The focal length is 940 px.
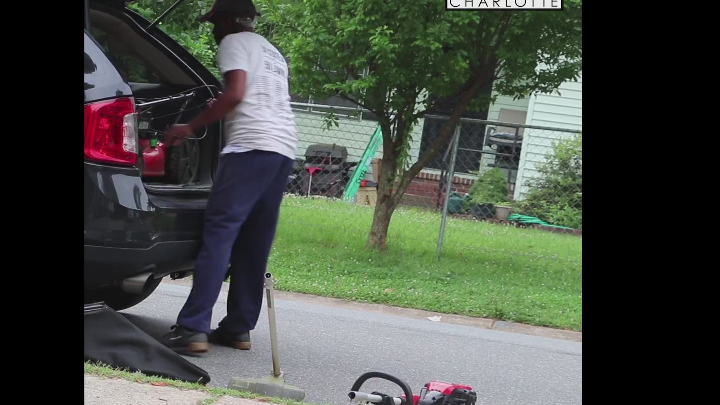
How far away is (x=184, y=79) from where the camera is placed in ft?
17.9

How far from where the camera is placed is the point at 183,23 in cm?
894

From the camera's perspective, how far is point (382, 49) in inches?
344

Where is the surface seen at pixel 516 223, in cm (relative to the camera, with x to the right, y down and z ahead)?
(183, 25, 1109)

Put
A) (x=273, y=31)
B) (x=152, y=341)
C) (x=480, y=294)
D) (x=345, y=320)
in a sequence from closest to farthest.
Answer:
(x=152, y=341) → (x=345, y=320) → (x=480, y=294) → (x=273, y=31)

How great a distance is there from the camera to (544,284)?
9.23 metres

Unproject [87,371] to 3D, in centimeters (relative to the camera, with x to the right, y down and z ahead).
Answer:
(-114, 70, 388)

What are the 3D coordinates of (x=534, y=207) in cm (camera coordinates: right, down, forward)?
(205, 6, 1106)

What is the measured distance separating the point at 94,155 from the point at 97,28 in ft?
4.74

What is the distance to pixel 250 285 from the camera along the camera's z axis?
17.2 feet

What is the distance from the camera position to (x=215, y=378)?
458 centimetres

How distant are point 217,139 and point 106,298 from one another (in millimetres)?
1177

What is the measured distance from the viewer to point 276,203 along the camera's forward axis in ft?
16.7

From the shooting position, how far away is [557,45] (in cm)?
895

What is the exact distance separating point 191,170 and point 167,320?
127 centimetres

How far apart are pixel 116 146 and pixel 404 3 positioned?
5186 mm

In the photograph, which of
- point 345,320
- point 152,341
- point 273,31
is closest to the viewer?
point 152,341

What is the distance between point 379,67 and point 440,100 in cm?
111

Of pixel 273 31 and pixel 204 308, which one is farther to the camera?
pixel 273 31

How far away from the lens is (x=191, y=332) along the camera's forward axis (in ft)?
16.0

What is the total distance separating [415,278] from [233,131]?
4.32 metres

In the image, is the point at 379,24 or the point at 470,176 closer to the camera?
the point at 379,24

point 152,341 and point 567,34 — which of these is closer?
point 152,341
